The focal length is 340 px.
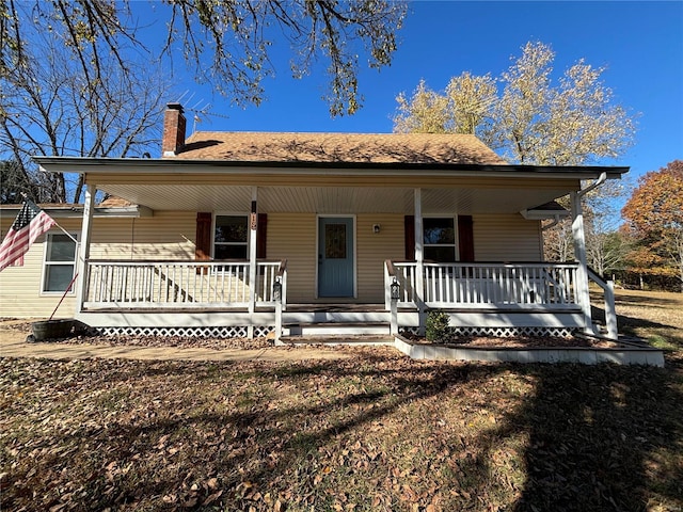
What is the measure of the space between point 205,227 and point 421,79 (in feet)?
59.6

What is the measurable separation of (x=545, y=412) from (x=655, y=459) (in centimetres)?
86

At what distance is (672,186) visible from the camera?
24844mm

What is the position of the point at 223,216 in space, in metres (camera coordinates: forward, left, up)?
(8.95, 3.14, 1.06)

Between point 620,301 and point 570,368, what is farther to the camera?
point 620,301

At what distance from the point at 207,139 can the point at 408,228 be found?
22.9 feet

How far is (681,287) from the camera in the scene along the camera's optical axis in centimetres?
2520

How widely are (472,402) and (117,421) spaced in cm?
363

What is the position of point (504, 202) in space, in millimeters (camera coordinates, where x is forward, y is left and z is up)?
(7906, -3828, 1267)

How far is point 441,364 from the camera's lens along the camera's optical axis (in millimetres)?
4816

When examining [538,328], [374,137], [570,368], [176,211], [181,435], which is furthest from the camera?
[374,137]

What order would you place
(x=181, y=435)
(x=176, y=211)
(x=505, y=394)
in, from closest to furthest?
1. (x=181, y=435)
2. (x=505, y=394)
3. (x=176, y=211)

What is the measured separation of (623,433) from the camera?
326cm

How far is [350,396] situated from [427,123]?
2006cm

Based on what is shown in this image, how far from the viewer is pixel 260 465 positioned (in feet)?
8.84

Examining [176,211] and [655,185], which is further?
[655,185]

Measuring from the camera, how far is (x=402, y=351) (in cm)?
553

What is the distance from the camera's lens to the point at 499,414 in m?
3.47

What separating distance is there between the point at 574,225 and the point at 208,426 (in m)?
7.16

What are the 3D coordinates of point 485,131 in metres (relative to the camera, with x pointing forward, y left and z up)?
(19.17, -8.19, 7.09)

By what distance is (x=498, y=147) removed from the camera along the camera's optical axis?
19.0m

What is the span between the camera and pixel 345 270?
9039 millimetres

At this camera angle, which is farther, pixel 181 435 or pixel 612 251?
pixel 612 251
